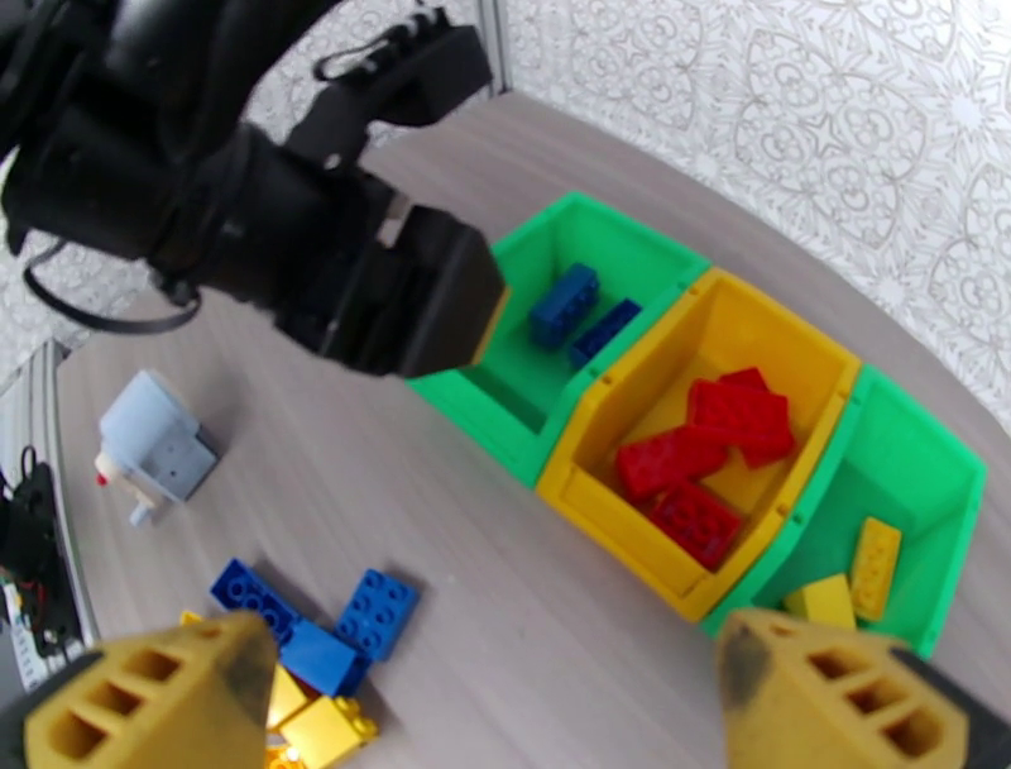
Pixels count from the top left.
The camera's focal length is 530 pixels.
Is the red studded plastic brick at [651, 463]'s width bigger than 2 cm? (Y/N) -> Y
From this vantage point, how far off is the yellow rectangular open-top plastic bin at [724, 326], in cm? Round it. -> Approx. 34 cm
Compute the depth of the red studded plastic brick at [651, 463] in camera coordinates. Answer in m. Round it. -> Approx. 0.31 m
